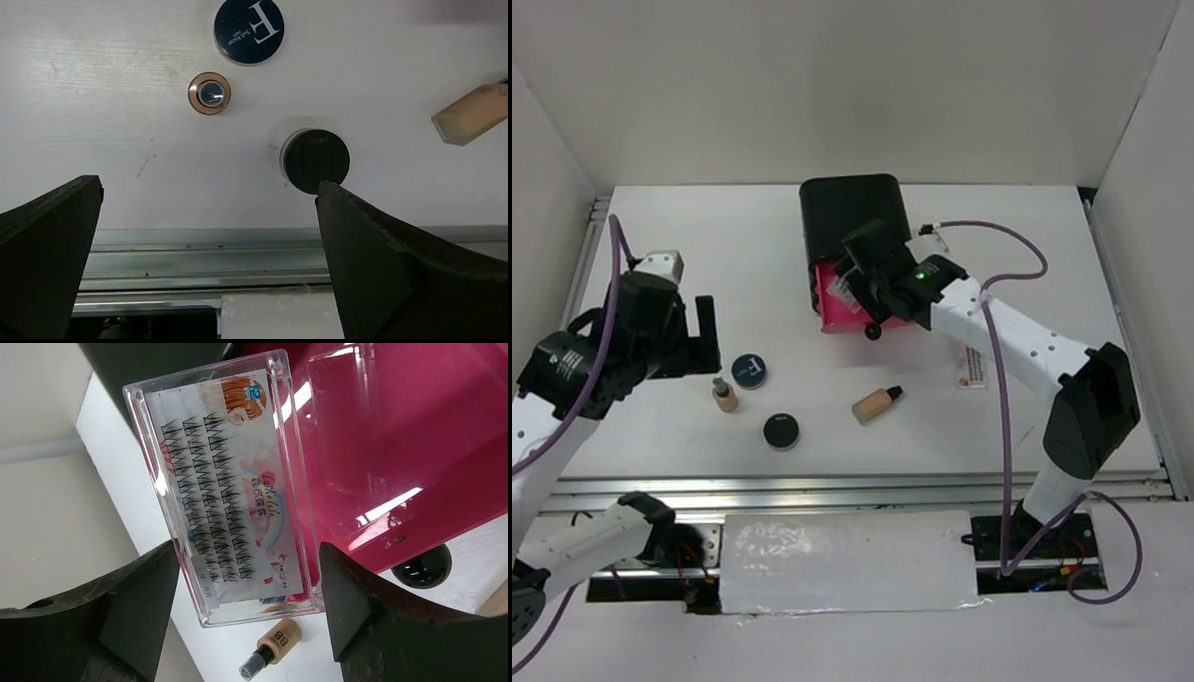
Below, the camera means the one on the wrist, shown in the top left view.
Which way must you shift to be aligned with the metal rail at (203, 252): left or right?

left

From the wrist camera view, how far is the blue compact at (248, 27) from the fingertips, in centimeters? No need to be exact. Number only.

24

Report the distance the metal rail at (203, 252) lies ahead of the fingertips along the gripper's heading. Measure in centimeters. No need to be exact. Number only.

9

